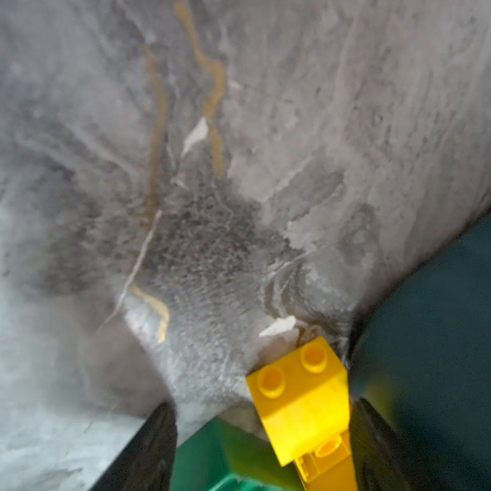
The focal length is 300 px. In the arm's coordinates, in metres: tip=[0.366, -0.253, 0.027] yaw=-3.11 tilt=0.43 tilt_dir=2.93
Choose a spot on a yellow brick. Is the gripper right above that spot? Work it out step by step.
Yellow brick: at (300, 402)
Spot straight below the gripper: (258, 421)
Gap right in the picture ≈ 0.014 m
Gap up in the picture ≈ 0.004 m
Picture right, in the arm's axes = (cos(yaw), sin(yaw)) = (cos(-3.11), sin(-3.11)) = (-1.000, -0.032)
Picture up, in the arm's axes = (-sin(yaw), cos(yaw)) = (0.032, -1.000)
Move = gap right × picture right + gap up × picture up = 0.014 × (-1.000, -0.032) + 0.004 × (0.032, -1.000) = (-0.014, -0.004) m
Goal = tip + move = (0.366, -0.253) + (-0.014, -0.004) = (0.352, -0.257) m
Length of the move = √((-0.014)² + (-0.004)²) = 0.015 m
Lined up (within 0.02 m)? 0.015 < 0.02, so yes
